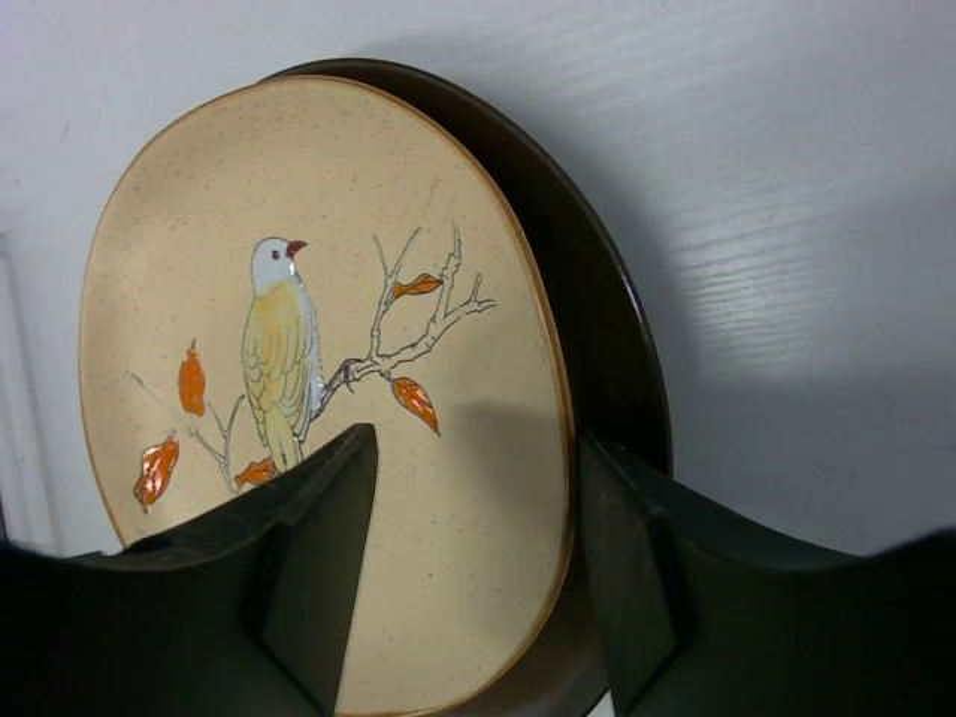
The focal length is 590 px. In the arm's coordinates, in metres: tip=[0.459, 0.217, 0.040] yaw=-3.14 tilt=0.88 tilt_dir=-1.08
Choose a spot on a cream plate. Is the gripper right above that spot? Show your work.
Cream plate: at (309, 268)
Going straight down, the gripper lands at: (479, 435)
Offset right in the image ≈ -0.060 m
Offset up in the image ≈ 0.044 m
Image right, in the arm's axes = (cos(yaw), sin(yaw)) = (cos(-3.14), sin(-3.14)) = (-1.000, -0.002)
Image up, in the arm's axes = (-sin(yaw), cos(yaw)) = (0.002, -1.000)
Move = offset right · image right + offset up · image up = -0.060 · (-1.000, -0.002) + 0.044 · (0.002, -1.000) = (0.060, -0.044) m
Goal = tip + move = (0.459, 0.217) + (0.060, -0.044) = (0.519, 0.173) m
Length of the move = √(0.060² + (-0.044)²) = 0.074 m
Lined up (within 0.02 m)? 0.074 ≥ 0.02, so no
